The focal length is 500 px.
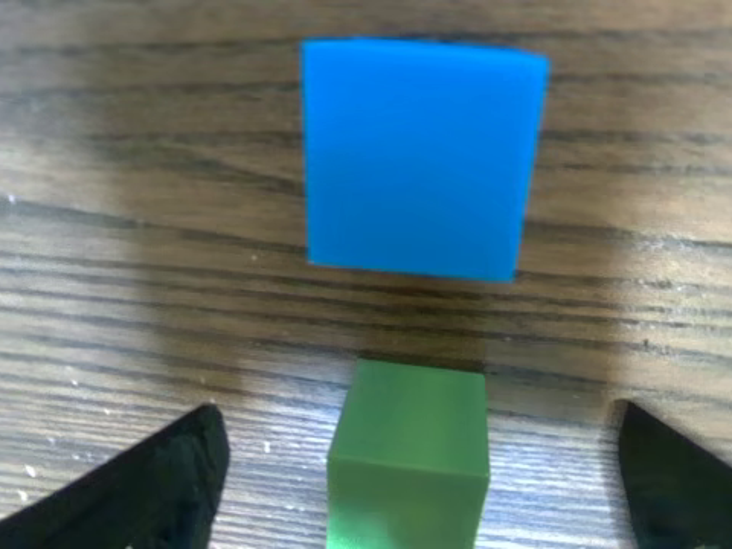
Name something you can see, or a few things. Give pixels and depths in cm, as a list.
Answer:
- green cube (410, 449): 8.1 cm
- blue cube (424, 160): 5.6 cm

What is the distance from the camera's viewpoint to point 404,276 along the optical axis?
9.4cm

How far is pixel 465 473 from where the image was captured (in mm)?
77

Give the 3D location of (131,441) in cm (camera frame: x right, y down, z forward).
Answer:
(-5.6, 4.0, 12.4)

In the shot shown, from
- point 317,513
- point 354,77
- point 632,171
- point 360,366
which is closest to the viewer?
point 354,77

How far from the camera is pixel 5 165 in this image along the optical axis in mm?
98

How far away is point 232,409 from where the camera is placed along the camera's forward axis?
0.376ft

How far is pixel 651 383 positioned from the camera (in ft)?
0.31

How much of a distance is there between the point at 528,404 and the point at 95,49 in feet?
0.34

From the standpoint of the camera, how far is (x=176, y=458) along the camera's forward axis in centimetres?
8.1

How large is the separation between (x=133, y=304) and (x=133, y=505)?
0.156 ft

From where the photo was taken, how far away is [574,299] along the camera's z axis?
9.0 cm

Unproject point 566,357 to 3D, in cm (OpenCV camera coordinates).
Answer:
(4.0, 1.6, 9.5)

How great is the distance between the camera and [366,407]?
8.9 cm

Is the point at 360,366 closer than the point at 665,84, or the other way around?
the point at 665,84

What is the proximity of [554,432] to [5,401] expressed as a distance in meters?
0.13

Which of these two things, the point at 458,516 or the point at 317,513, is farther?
the point at 317,513

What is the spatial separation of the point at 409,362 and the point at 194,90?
0.06 meters
